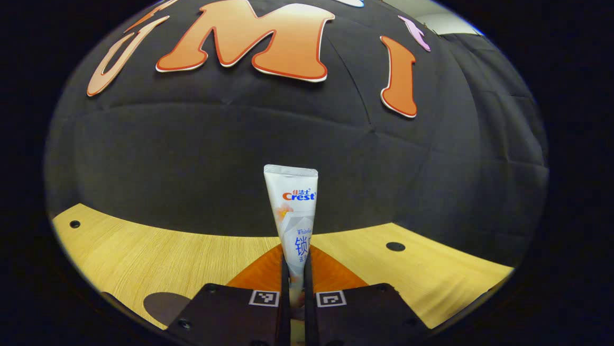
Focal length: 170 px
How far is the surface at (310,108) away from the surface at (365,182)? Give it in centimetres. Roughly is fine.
approximately 28 cm
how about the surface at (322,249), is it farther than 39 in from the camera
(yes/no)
no
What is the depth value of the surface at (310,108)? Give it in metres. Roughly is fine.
approximately 0.35 m
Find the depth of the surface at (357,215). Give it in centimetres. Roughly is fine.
approximately 51 cm
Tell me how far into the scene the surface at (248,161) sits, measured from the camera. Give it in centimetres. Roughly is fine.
approximately 34 cm
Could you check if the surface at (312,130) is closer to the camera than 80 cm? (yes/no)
yes
